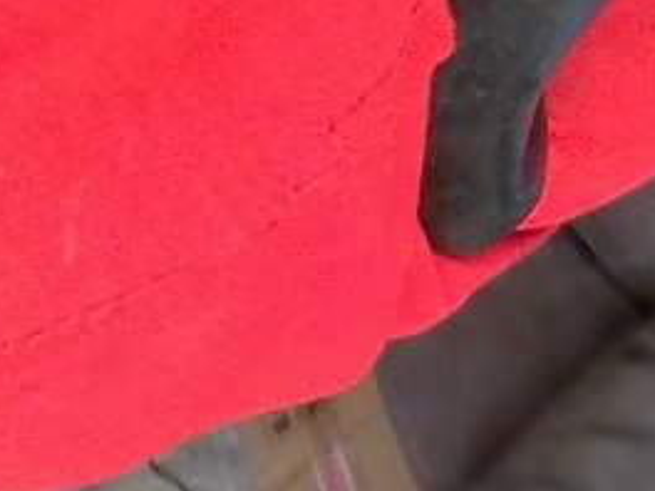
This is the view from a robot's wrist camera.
Input: Point [50, 462] farther than point [60, 241] by in centimeters? Return JSON.
Output: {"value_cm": 2.4}
Input: Point [229, 395] farther than point [8, 368] by in centimeters? Return JSON.
Output: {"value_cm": 2.0}
